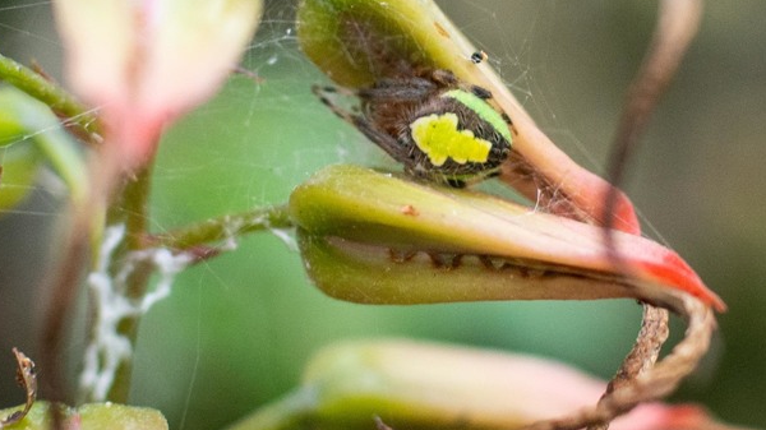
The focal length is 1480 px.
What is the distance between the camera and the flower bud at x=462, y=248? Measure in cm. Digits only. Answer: 5.8
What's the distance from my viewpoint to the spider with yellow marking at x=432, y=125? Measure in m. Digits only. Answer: 0.060
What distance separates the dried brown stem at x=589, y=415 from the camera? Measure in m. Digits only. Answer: 0.056
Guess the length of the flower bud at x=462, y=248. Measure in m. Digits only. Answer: 0.017
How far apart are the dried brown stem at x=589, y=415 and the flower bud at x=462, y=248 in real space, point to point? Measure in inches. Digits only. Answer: 0.3
